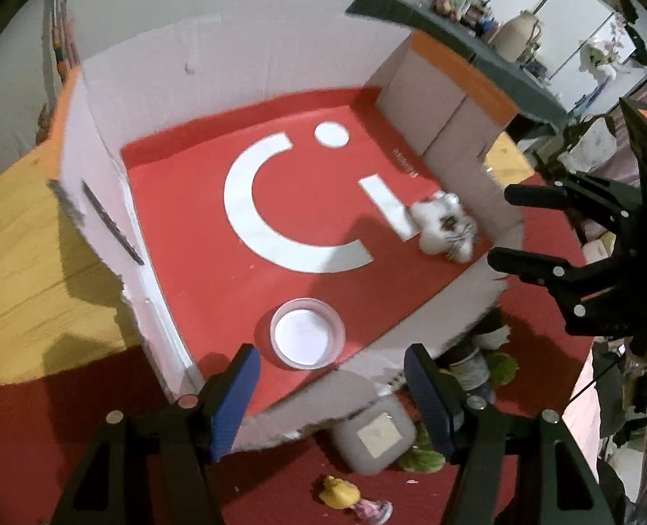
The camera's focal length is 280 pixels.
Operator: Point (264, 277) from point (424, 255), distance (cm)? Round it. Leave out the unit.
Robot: 12
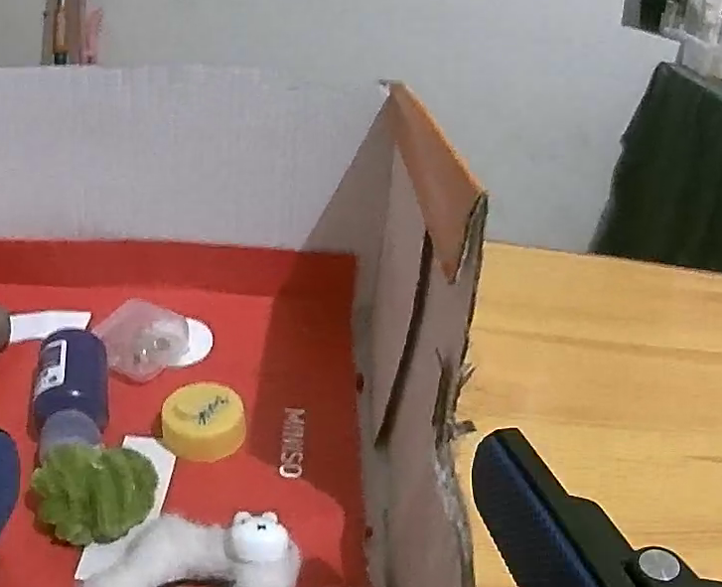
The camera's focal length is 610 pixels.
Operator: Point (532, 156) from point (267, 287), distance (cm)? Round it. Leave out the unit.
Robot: 99
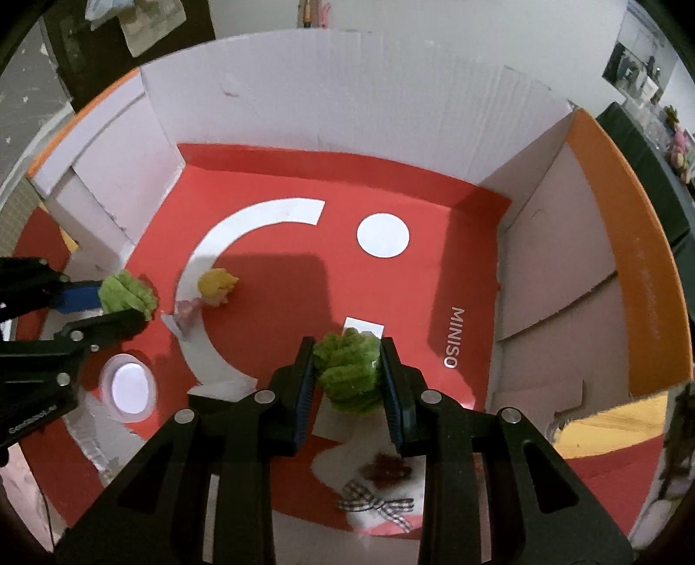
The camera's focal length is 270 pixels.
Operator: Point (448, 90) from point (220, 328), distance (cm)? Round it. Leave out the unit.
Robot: 17
